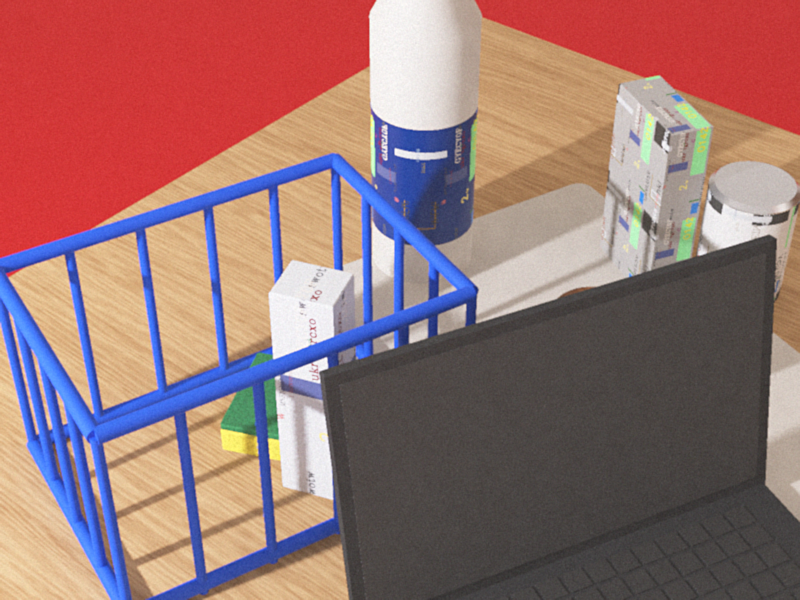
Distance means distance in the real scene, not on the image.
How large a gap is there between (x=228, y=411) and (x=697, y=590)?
361 millimetres

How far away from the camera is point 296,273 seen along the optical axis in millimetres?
907

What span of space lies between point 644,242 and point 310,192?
330 mm

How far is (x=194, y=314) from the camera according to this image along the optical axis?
115.9cm

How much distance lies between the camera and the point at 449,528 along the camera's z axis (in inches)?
34.69

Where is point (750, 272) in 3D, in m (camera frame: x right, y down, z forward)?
(0.230, -0.018, 0.902)

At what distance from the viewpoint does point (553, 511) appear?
91.4cm

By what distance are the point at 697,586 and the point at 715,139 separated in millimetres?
589

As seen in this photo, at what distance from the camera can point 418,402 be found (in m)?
0.830

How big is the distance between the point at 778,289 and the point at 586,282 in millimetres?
161

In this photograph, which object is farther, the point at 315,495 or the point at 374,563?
the point at 315,495

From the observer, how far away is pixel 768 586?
0.917 m

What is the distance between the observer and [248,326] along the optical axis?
1147 millimetres

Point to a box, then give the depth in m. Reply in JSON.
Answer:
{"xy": [654, 177], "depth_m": 1.107}

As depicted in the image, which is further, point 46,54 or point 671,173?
point 46,54

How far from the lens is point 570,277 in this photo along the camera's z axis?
119.9 centimetres

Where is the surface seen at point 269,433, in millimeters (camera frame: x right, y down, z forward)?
(-96, 98, 1008)
